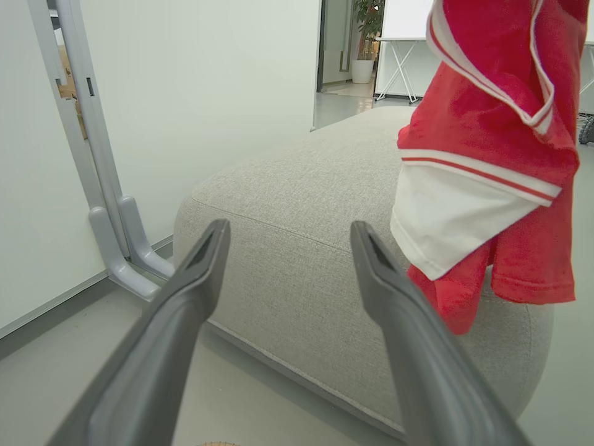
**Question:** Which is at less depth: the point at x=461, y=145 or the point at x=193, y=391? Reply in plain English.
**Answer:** When the point at x=461, y=145 and the point at x=193, y=391 are compared by distance to the camera, the closer is the point at x=461, y=145.

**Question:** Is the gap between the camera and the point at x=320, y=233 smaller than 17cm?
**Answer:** no

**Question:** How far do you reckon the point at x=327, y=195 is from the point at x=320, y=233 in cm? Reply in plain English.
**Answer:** The point at x=327, y=195 and the point at x=320, y=233 sit about 7.5cm from each other.

